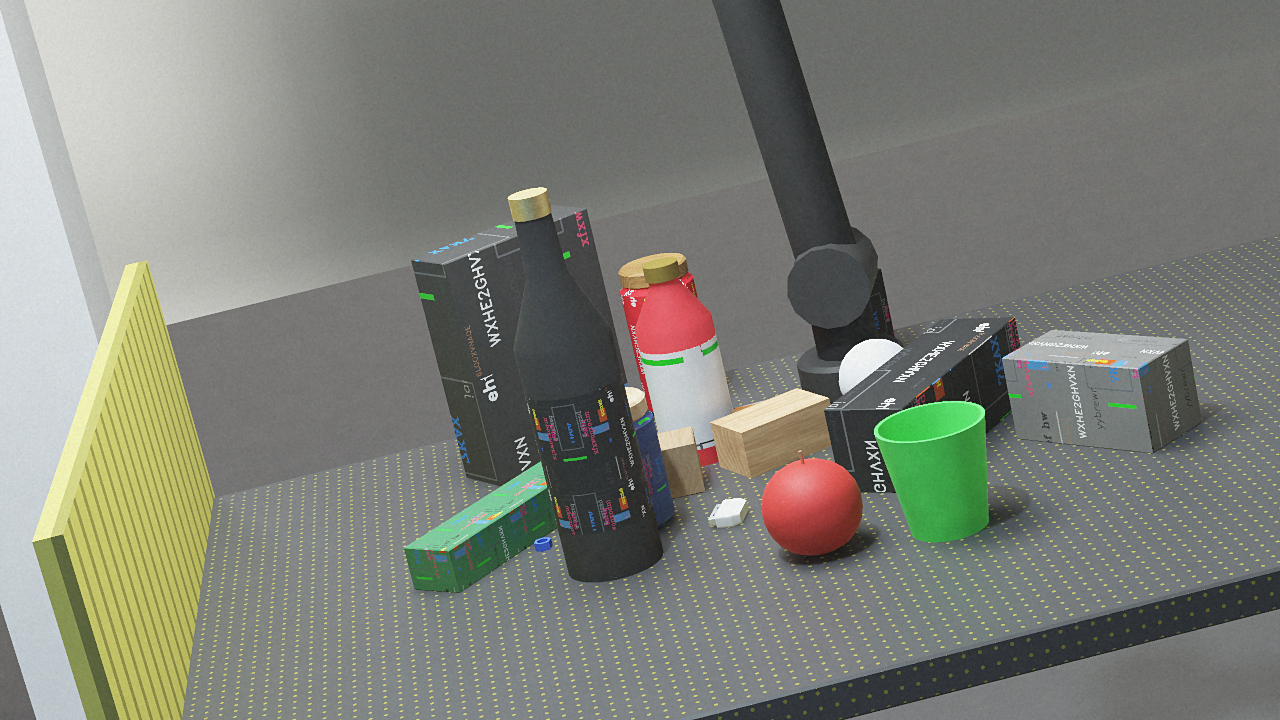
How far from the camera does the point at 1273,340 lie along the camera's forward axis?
7.235 ft

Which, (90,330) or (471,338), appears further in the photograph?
(90,330)

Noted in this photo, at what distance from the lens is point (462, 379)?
89.64 inches

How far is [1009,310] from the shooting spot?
2.450 metres

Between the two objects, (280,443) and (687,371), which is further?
(280,443)

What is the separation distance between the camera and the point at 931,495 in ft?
6.315

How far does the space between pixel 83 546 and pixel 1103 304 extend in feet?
3.473

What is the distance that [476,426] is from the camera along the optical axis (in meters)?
2.286

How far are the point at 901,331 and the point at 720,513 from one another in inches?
17.94

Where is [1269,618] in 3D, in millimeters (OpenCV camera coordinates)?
(860, 353, 3601)

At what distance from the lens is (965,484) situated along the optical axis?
75.76 inches

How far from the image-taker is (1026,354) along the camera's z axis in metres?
2.089

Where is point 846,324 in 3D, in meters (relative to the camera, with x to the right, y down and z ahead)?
(0.178, -0.031, 2.276)

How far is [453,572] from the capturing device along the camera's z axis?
205.7 cm

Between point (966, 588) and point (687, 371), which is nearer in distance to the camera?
point (966, 588)

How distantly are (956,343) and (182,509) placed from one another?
66.2 centimetres

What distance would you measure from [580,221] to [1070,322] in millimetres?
453
